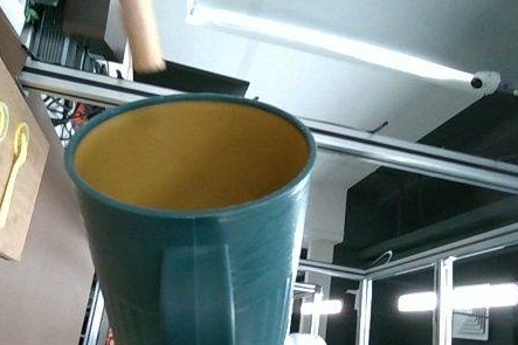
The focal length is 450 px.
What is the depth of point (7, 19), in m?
0.638
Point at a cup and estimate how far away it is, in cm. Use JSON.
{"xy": [192, 181], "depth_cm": 18.6}
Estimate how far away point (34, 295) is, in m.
1.048
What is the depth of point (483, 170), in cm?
87.1
